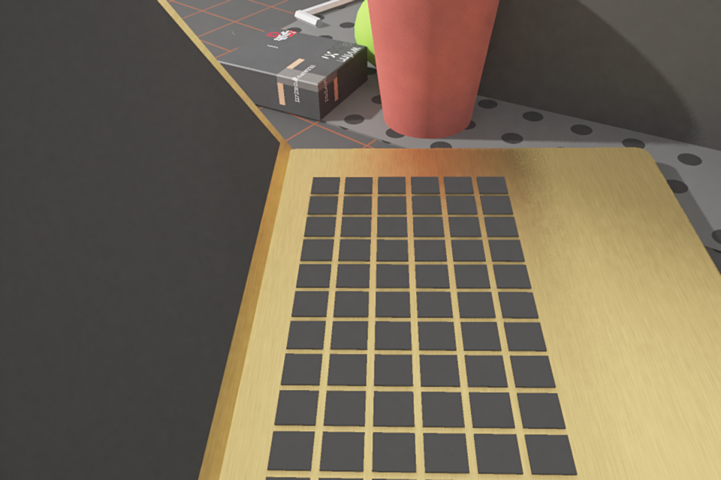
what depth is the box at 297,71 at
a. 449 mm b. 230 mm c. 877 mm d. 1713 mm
a. 449 mm

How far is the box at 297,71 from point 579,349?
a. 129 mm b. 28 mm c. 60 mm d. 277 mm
d. 277 mm

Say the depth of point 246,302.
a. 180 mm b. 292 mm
b. 292 mm

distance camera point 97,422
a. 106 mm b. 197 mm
b. 197 mm

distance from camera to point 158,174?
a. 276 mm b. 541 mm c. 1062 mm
a. 276 mm

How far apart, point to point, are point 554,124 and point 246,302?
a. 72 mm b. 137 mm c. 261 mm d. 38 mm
c. 261 mm

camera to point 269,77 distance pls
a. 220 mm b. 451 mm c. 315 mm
b. 451 mm

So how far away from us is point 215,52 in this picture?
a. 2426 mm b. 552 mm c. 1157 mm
b. 552 mm

